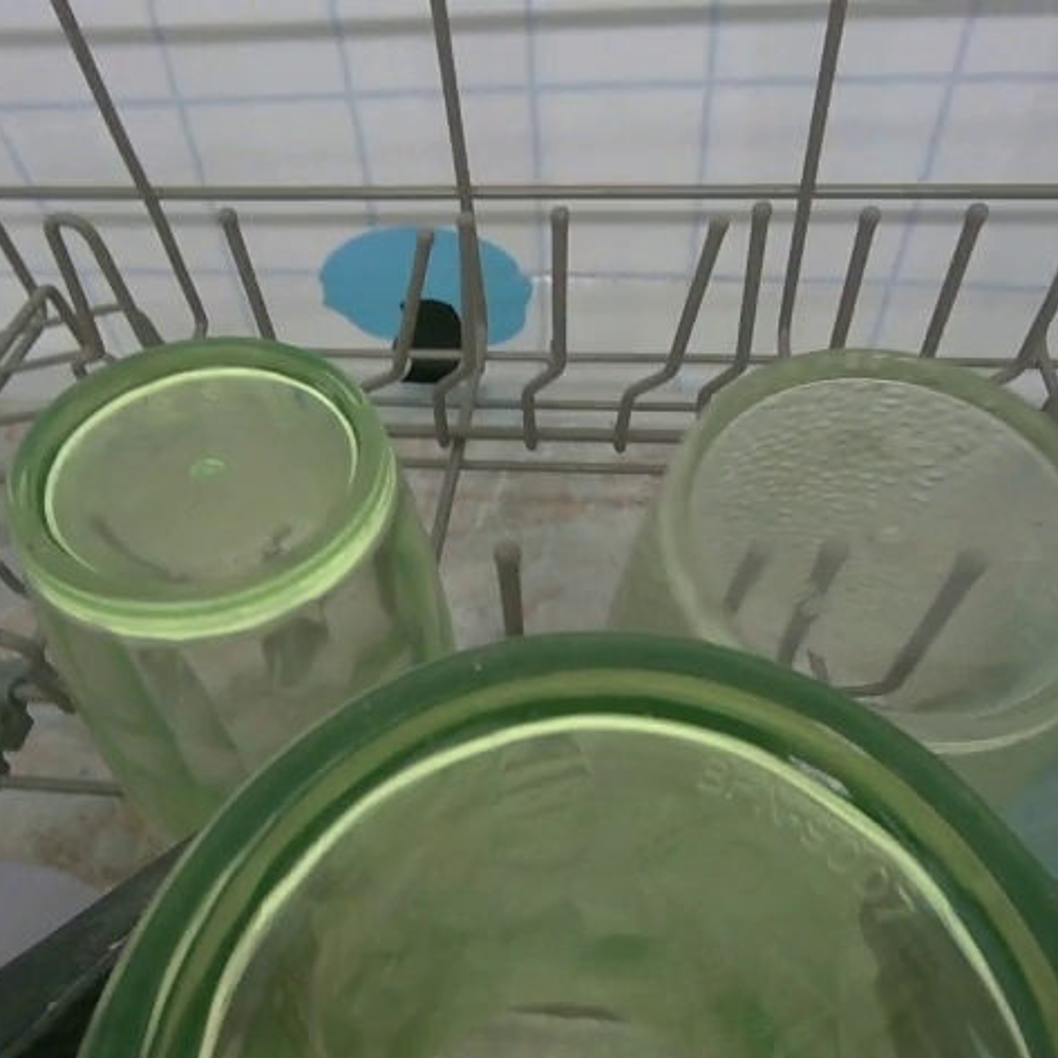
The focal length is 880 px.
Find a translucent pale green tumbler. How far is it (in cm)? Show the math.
Pixel: (218, 531)
Endpoints: (50, 652), (397, 466)
Size in the image = sqrt((397 - 50)^2 + (652 - 466)^2) = 394 px
True size ≈ 6.5 cm
Distance = focal length * true size / size in the image = 880 * 6.5 / 394 = 14.5 cm
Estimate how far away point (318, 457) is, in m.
0.153
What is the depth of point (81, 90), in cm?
31.5
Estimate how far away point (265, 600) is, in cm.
13.7
